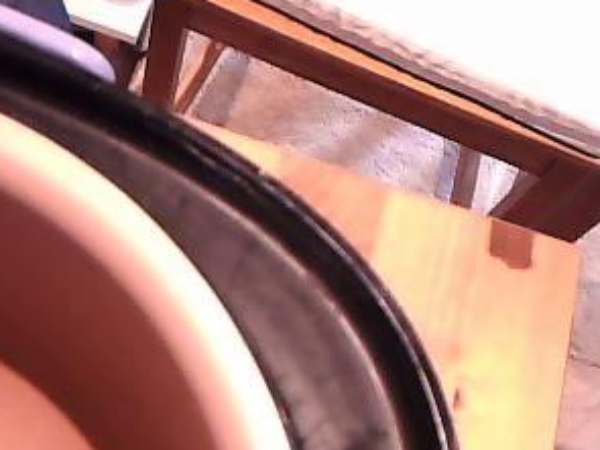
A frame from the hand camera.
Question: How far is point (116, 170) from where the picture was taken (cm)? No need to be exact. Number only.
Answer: 18

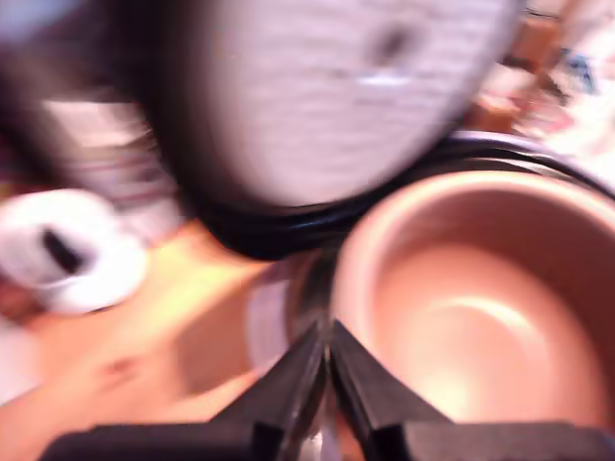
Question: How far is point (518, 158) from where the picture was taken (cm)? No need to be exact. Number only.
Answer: 26

